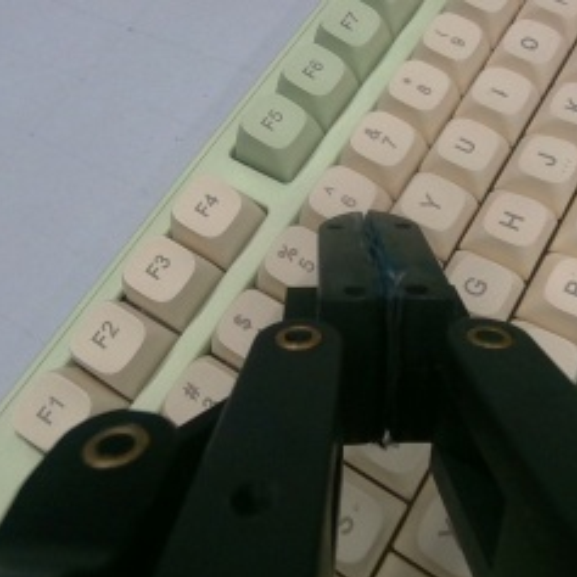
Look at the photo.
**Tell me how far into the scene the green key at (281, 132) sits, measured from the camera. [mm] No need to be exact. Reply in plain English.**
The depth is 134mm.

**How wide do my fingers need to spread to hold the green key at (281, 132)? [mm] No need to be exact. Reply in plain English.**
About 18mm, judging by the image.

